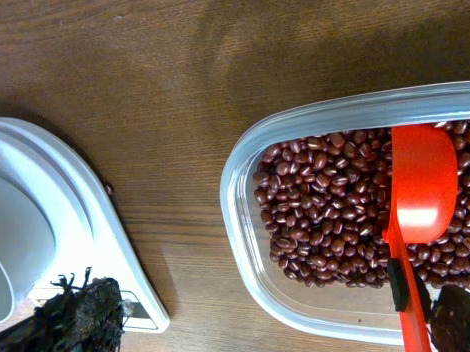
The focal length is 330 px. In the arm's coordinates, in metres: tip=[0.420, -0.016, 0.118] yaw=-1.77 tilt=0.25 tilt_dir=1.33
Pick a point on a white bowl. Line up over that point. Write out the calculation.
White bowl: pixel (10, 246)
Going straight down, the gripper lands at: (320, 190)
Gap right in the picture ≈ -0.200 m
Gap up in the picture ≈ -0.058 m
Picture right, in the arm's axes = (cos(yaw), sin(yaw)) = (cos(-1.77), sin(-1.77)) = (-0.198, -0.980)
Picture up, in the arm's axes = (-sin(yaw), cos(yaw)) = (0.980, -0.198)
Move = gap right × picture right + gap up × picture up = -0.200 × (-0.198, -0.980) + (-0.058) × (0.980, -0.198) = (-0.017, 0.207) m
Target = tip + move = (0.420, -0.016) + (-0.017, 0.207) = (0.403, 0.191) m
Length of the move = √((-0.017)² + 0.207²) = 0.208 m
Lined up to begin with (within 0.02 m)? 0.208 ≥ 0.02, so no
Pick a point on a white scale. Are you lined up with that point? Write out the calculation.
White scale: pixel (15, 151)
Going straight down, the gripper lands at: (320, 190)
Gap right in the picture ≈ -0.218 m
Gap up in the picture ≈ -0.004 m
Picture right, in the arm's axes = (cos(yaw), sin(yaw)) = (cos(-1.77), sin(-1.77)) = (-0.198, -0.980)
Picture up, in the arm's axes = (-sin(yaw), cos(yaw)) = (0.980, -0.198)
Move = gap right × picture right + gap up × picture up = -0.218 × (-0.198, -0.980) + (-0.004) × (0.980, -0.198) = (0.039, 0.214) m
Target = tip + move = (0.420, -0.016) + (0.039, 0.214) = (0.459, 0.198) m
Length of the move = √(0.039² + 0.214²) = 0.218 m
Lined up (within 0.02 m)? 0.218 ≥ 0.02, so no
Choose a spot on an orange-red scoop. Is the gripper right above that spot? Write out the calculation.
Orange-red scoop: pixel (423, 155)
Going straight down, the gripper lands at: (320, 190)
Gap right in the picture ≈ 0.043 m
Gap up in the picture ≈ 0.026 m
Picture right, in the arm's axes = (cos(yaw), sin(yaw)) = (cos(-1.77), sin(-1.77)) = (-0.198, -0.980)
Picture up, in the arm's axes = (-sin(yaw), cos(yaw)) = (0.980, -0.198)
Move = gap right × picture right + gap up × picture up = 0.043 × (-0.198, -0.980) + 0.026 × (0.980, -0.198) = (0.017, -0.047) m
Target = tip + move = (0.420, -0.016) + (0.017, -0.047) = (0.437, -0.063) m
Length of the move = √(0.017² + (-0.047)²) = 0.050 m
Lined up (within 0.02 m)? 0.050 ≥ 0.02, so no
